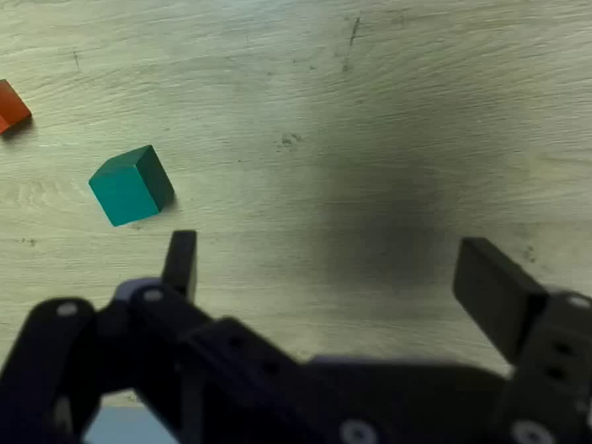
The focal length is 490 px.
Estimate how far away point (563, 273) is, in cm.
45.8
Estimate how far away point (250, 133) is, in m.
0.43
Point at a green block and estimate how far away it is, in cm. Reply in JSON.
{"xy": [129, 182], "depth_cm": 41.9}
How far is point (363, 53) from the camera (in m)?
0.39
